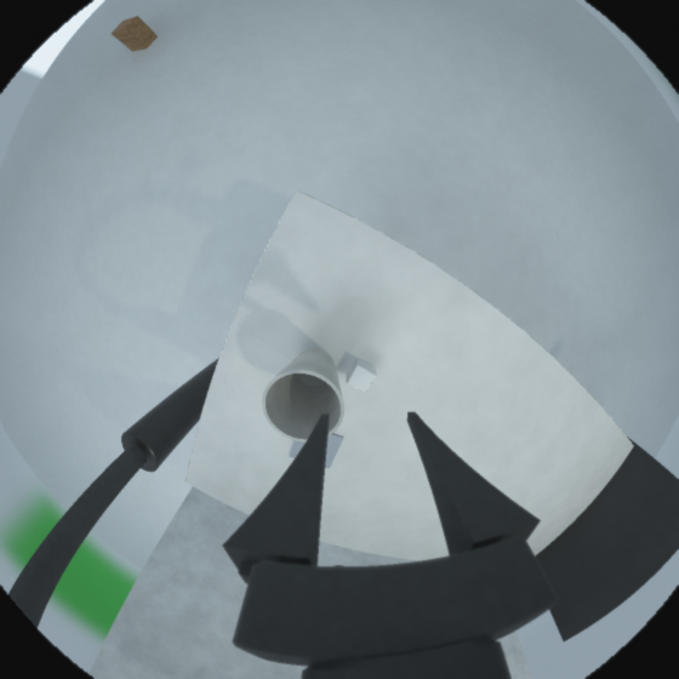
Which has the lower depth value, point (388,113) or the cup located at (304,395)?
Closer: the cup located at (304,395)
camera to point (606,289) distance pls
The camera is 84.9 cm from point (606,289).
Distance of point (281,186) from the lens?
I'd estimate 81.1 cm.
